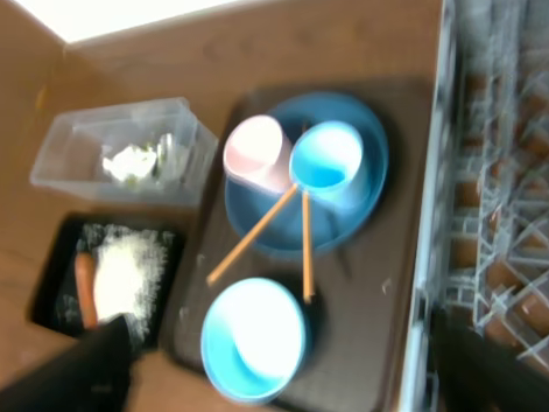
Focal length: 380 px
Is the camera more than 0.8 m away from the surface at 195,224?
No.

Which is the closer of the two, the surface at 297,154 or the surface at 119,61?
The surface at 297,154 is in front.

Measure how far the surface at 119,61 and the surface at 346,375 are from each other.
Somewhere around 0.775 m.

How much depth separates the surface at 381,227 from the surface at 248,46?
Roughly 0.217 m farther from the camera.

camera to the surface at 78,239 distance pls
0.657 m or so.

